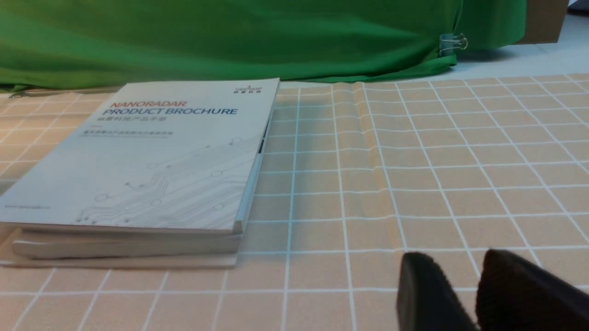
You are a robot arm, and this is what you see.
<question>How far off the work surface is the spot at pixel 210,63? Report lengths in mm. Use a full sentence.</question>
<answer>The spot at pixel 210,63 is 29 millimetres above the work surface.</answer>
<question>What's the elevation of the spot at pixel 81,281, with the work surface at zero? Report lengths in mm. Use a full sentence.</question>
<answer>Relative to the work surface, the height of the spot at pixel 81,281 is 0 millimetres.</answer>
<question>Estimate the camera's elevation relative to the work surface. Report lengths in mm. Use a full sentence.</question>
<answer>The lens's height over the work surface is 239 millimetres.</answer>
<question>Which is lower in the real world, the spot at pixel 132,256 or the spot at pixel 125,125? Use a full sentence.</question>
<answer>The one that's lower is the spot at pixel 132,256.</answer>
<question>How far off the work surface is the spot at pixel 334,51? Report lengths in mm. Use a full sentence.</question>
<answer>Relative to the work surface, the height of the spot at pixel 334,51 is 36 millimetres.</answer>
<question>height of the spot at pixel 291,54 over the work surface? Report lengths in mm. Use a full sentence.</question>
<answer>Relative to the work surface, the height of the spot at pixel 291,54 is 36 millimetres.</answer>
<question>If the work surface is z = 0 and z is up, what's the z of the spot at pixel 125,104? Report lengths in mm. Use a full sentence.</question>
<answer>The spot at pixel 125,104 is 39 millimetres above the work surface.</answer>
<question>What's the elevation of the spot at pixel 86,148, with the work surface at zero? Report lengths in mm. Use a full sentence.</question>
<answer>Measured up from the work surface, the spot at pixel 86,148 is at 39 millimetres.</answer>
